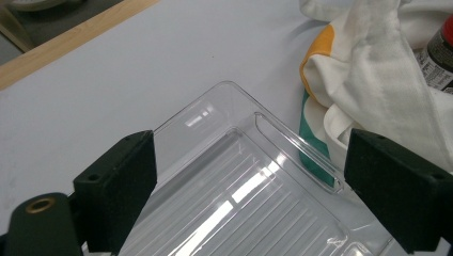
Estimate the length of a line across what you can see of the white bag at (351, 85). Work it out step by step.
Actual size ~ 9.8 cm
Endpoints: (305, 85), (426, 85)
Apparent size = 426 - 305 = 121 px
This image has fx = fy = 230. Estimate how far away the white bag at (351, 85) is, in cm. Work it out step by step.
Depth = focal length * actual size / apparent size = 230 * 9.8 / 121 = 18.6 cm
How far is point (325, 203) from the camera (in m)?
0.210
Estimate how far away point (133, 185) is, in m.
0.080
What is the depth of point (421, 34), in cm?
26.4
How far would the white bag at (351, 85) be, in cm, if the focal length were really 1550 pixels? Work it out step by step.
Depth = focal length * actual size / apparent size = 1550 * 9.8 / 121 = 125.5 cm
